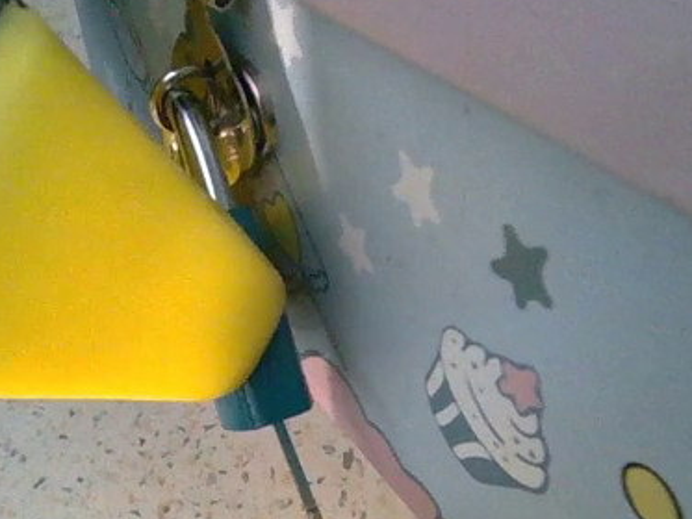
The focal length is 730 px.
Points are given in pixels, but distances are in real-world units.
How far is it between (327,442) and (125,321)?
0.11 m

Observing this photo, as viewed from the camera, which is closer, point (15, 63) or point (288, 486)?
point (15, 63)

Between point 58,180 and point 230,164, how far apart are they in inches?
1.32

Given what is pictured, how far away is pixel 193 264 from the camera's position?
0.233 feet

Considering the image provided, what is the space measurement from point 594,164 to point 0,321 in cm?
4.9

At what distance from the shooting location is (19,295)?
61 millimetres

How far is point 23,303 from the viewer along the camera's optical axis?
6.1 cm

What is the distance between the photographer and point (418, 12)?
59mm

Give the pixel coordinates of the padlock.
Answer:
(262, 393)

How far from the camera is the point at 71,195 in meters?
0.06

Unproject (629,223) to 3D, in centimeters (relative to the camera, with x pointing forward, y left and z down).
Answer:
(5.0, -2.0, -0.2)

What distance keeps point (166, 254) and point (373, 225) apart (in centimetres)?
2.2

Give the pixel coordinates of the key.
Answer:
[312, 508]

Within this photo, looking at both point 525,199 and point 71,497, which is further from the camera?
point 71,497

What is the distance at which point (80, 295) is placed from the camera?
6.4 centimetres

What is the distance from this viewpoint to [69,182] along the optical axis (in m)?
0.06

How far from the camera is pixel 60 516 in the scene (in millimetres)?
194

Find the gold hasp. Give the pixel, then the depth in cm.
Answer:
(232, 119), 9.0 cm

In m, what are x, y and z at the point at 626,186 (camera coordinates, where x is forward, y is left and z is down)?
(0.050, -0.019, -0.005)

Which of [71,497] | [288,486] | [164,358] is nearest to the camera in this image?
[164,358]
